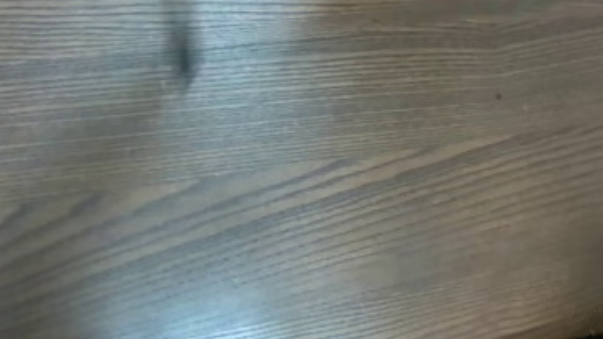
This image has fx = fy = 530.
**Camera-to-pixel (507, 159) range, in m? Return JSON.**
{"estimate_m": 0.447}

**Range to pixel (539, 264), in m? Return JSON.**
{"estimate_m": 0.471}

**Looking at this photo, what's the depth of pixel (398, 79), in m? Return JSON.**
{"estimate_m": 0.414}

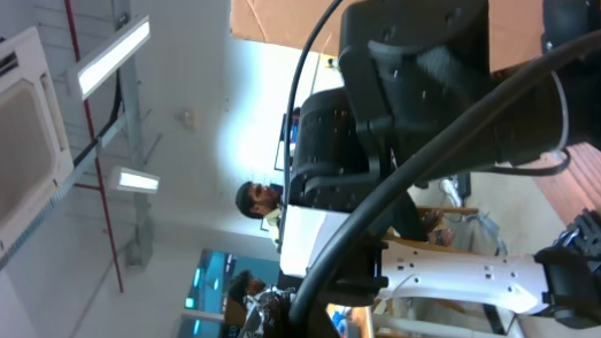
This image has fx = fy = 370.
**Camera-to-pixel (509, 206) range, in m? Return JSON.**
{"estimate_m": 2.028}

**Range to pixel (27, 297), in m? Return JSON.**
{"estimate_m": 3.162}

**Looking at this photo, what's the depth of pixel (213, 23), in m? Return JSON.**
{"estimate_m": 3.515}

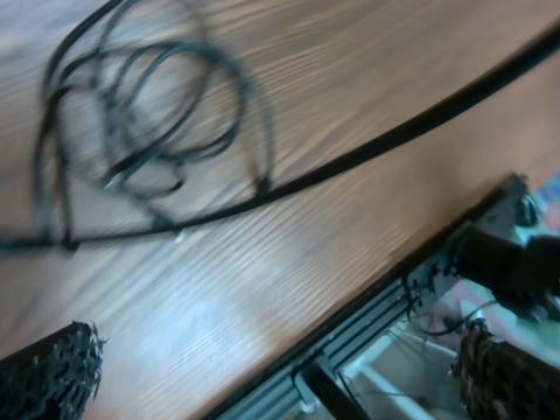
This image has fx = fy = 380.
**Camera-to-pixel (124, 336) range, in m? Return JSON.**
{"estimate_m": 0.328}

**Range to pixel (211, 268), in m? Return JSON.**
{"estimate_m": 0.352}

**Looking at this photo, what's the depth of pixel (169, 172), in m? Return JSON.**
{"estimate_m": 0.310}

